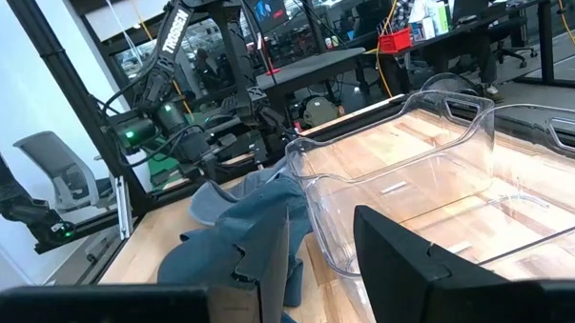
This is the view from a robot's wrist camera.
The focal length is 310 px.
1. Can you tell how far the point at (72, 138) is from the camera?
307.8 centimetres, roughly.
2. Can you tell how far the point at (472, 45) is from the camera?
280.9 centimetres, roughly.
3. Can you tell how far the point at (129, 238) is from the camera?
67.7 centimetres, roughly.
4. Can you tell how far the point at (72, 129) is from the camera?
309.4 centimetres, roughly.
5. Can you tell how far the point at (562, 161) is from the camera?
38.5 centimetres, roughly.
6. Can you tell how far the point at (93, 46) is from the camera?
348.7 centimetres, roughly.
